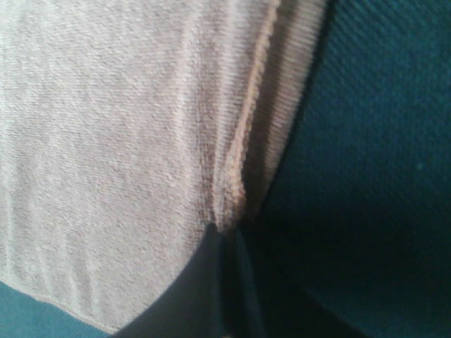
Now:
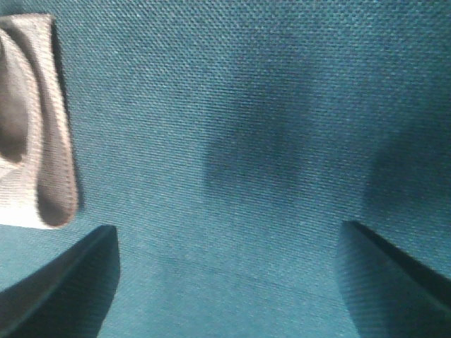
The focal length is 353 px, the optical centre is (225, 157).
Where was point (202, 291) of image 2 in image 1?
hidden
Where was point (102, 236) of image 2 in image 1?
on the gripper
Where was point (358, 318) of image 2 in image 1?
on the gripper
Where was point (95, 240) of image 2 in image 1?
on the gripper
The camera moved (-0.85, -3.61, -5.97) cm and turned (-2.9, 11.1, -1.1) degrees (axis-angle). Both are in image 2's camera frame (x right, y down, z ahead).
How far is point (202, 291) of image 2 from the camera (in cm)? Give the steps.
Match in image 1: hidden, so can't triangulate
Estimated depth ≈ 18.5 cm
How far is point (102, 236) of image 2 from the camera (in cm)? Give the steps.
Match in image 1: it moves with the camera, so can't triangulate
Estimated depth ≈ 10.5 cm
